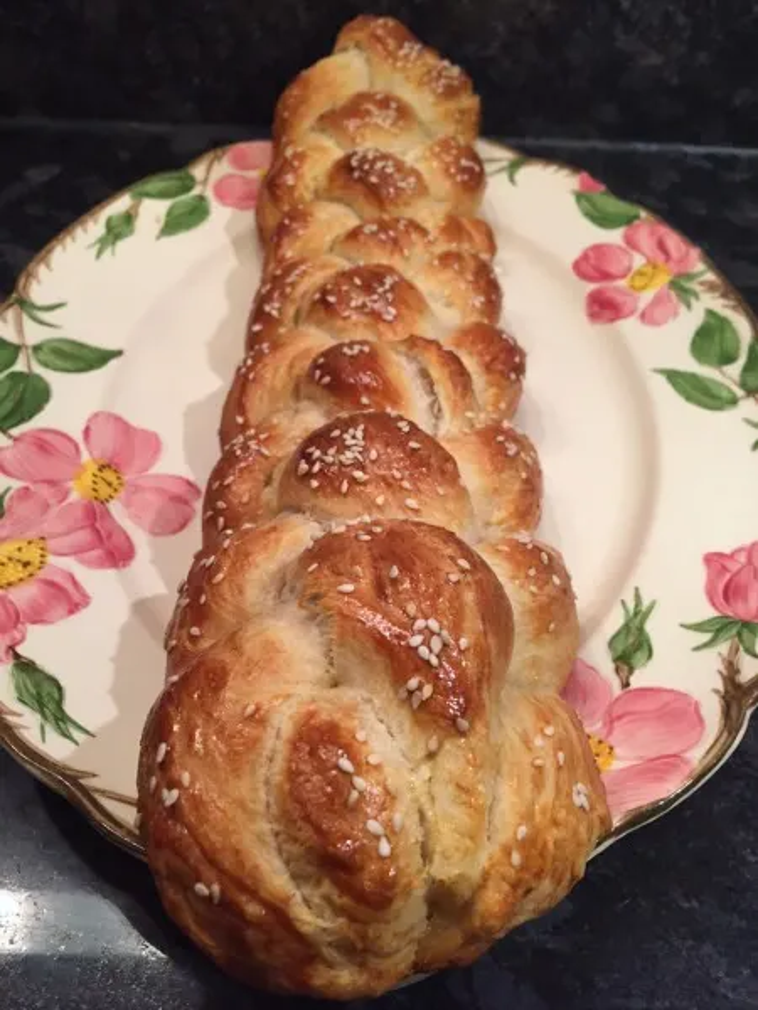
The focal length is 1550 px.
- What's the z-distance of the spot at column 445, row 776 from the camera?
A: 8.5 inches B: 17.7 inches
- B
- is the brown baked dough at pixel column 369, row 576 nearer to camera compared to the spot at column 694, row 265
A: Yes B: No
- A
- Work out how far the brown baked dough at pixel column 369, row 576 is from the spot at column 322, row 241.
A: 16.8 inches B: 23.5 inches C: 12.0 inches D: 8.6 inches
- D
- How far away from the viewer does the spot at column 322, row 241 sit?
A: 25.3 inches B: 12.9 inches C: 49.4 inches D: 6.6 inches
- A
- Let me know the depth of the spot at column 396, row 354.
A: 22.6 inches B: 12.6 inches
- A
- Measure the straight-line distance from the spot at column 445, row 776 to the spot at column 396, row 354.
A: 7.2 inches B: 3.4 inches C: 15.2 inches D: 32.1 inches
- A
